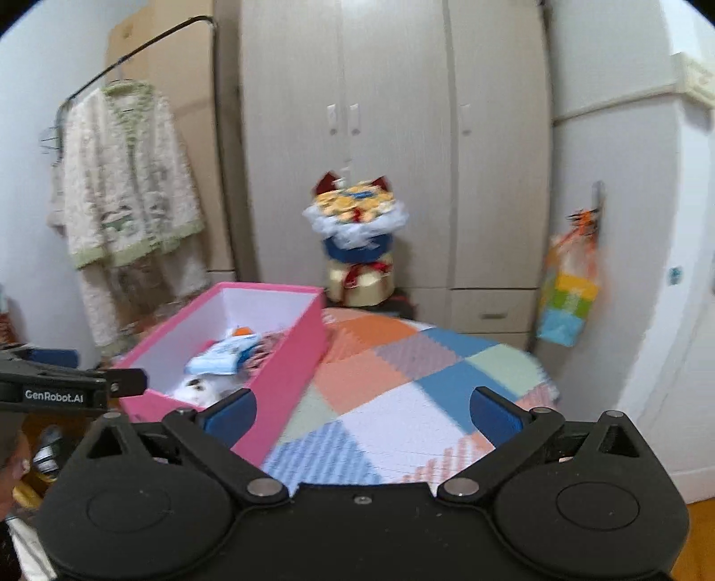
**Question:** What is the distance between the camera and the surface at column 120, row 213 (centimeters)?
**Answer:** 83.2

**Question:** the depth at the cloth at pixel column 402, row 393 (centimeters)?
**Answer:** 45.4

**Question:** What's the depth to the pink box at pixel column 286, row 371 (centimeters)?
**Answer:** 40.6

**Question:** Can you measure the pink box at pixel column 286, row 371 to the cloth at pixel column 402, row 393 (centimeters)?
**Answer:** 16.3

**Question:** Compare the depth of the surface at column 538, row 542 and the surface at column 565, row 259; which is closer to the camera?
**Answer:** surface at column 538, row 542

